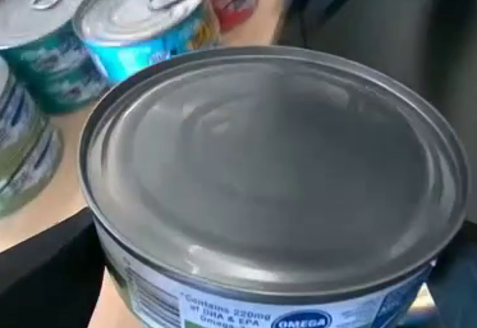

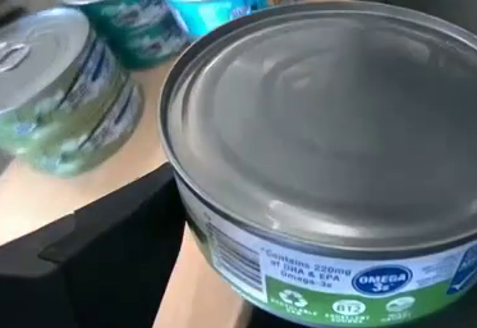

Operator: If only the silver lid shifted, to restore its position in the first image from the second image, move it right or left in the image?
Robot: Left
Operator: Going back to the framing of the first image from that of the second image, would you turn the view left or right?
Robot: Right
